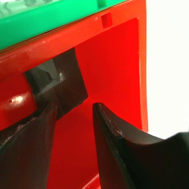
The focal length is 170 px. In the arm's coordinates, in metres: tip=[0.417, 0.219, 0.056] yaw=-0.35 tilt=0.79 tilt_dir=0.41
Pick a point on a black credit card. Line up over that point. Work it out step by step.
Black credit card: pixel (58, 84)
Where the gripper would land: (54, 90)
Offset right in the image ≈ 0.004 m
Offset up in the image ≈ 0.006 m
Image right, in the arm's axes = (cos(yaw), sin(yaw)) = (cos(-0.35), sin(-0.35)) = (0.939, -0.343)
Image up, in the arm's axes = (-sin(yaw), cos(yaw)) = (0.343, 0.939)
Move = offset right × image right + offset up × image up = 0.004 × (0.939, -0.343) + 0.006 × (0.343, 0.939) = (0.006, 0.004) m
Goal = tip + move = (0.417, 0.219) + (0.006, 0.004) = (0.423, 0.223) m
Length of the move = √(0.006² + 0.004²) = 0.007 m
Lined up before the move (within 0.02 m)? 0.007 < 0.02, so yes
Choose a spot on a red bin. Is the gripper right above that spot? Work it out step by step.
Red bin: pixel (118, 66)
Where the gripper would land: (54, 90)
Offset right in the image ≈ 0.026 m
Offset up in the image ≈ 0.034 m
Image right, in the arm's axes = (cos(yaw), sin(yaw)) = (cos(-0.35), sin(-0.35)) = (0.939, -0.343)
Image up, in the arm's axes = (-sin(yaw), cos(yaw)) = (0.343, 0.939)
Move = offset right × image right + offset up × image up = 0.026 × (0.939, -0.343) + 0.034 × (0.343, 0.939) = (0.036, 0.023) m
Goal = tip + move = (0.417, 0.219) + (0.036, 0.023) = (0.453, 0.242) m
Length of the move = √(0.036² + 0.023²) = 0.043 m
Lined up (within 0.02 m)? 0.043 ≥ 0.02, so no
